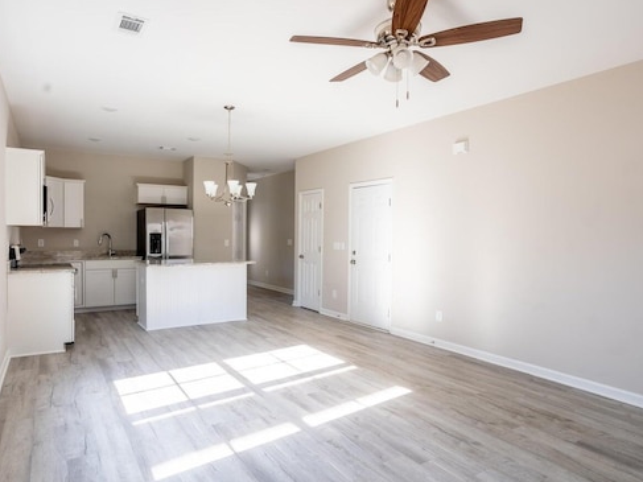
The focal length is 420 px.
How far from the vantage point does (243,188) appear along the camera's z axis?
8.84 m

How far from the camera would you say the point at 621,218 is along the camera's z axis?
369 cm

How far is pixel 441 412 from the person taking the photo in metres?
3.22

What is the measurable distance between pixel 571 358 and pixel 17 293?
5.53 meters

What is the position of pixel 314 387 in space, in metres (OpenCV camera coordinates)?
(-0.07, 1.28, 3.63)

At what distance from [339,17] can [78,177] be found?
20.0ft

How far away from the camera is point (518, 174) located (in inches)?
172

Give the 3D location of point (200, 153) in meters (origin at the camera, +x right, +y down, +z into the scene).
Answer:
(-2.16, -1.54, 7.24)

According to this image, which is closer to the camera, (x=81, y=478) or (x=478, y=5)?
(x=81, y=478)

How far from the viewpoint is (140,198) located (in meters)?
7.29

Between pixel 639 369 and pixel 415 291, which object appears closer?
pixel 639 369

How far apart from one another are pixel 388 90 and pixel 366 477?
3350 millimetres

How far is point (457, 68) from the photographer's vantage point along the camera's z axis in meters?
3.63

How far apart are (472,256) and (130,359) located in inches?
151

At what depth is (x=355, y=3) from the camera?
264 cm

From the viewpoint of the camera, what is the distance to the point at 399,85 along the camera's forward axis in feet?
13.3

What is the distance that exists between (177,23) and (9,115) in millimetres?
3128

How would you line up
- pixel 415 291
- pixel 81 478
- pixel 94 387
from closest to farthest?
pixel 81 478 → pixel 94 387 → pixel 415 291

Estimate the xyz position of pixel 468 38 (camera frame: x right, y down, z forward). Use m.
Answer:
(0.82, -1.15, 2.47)

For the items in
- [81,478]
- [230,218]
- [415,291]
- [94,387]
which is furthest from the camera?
[230,218]

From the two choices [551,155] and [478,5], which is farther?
[551,155]

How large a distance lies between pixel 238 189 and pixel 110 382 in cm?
252

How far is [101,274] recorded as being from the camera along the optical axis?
21.8 ft
